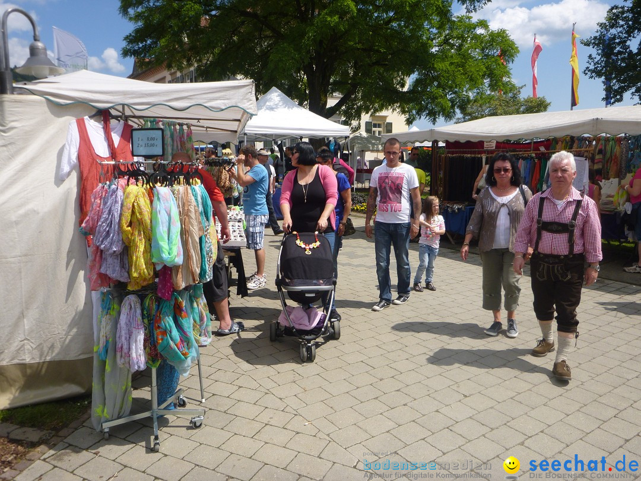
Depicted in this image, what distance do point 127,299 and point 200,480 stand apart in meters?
1.21

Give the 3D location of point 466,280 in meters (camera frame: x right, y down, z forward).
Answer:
(2.24, 0.61, 7.56)

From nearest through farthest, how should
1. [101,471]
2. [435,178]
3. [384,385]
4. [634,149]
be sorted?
[101,471] < [384,385] < [634,149] < [435,178]

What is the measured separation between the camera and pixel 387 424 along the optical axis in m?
3.54

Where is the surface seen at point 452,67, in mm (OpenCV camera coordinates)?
(4115, -5391, 15375)

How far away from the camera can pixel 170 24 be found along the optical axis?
15.5m

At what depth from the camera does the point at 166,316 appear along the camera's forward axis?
3.30m

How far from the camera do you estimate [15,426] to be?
3.58 m

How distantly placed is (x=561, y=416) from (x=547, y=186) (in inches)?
252

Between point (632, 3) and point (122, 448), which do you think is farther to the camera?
point (632, 3)

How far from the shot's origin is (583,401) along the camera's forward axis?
3846 millimetres

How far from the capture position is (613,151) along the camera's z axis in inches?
358

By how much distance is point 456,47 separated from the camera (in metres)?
16.4

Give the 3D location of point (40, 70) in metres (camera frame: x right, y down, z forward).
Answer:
(-2.46, -1.50, 4.34)

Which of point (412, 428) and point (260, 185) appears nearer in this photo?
point (412, 428)

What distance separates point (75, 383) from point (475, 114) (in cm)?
3279

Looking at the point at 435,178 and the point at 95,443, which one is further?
the point at 435,178

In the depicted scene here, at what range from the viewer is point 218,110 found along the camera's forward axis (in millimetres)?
4250

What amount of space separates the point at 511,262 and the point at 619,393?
4.92 feet

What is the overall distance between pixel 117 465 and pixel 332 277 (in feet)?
7.73

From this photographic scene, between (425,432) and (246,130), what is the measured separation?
8.90m

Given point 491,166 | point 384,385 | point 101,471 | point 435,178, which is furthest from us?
point 435,178

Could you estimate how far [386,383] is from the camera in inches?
164
